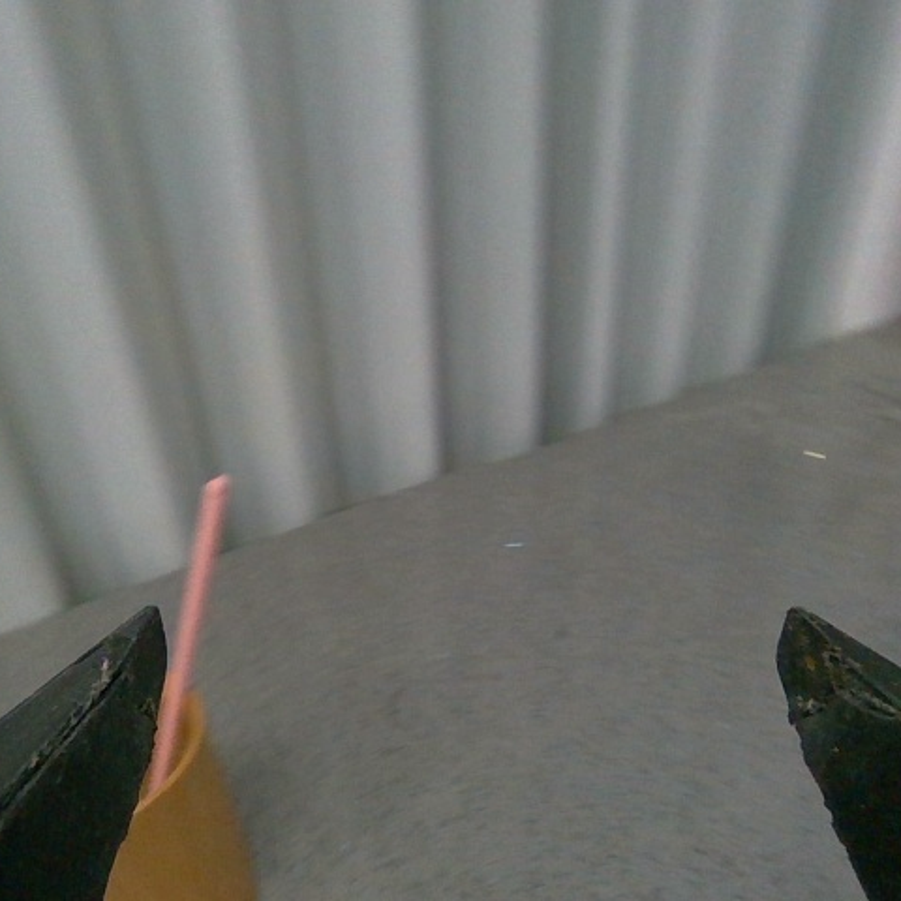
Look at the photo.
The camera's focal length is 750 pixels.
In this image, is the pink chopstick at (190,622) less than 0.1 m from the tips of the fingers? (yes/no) No.
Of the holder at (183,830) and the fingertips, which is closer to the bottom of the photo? The holder at (183,830).
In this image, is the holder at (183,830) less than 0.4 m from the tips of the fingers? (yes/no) Yes.
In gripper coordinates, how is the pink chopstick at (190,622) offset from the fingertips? Left: 0.090 m, down: 0.138 m, forward: 0.152 m.
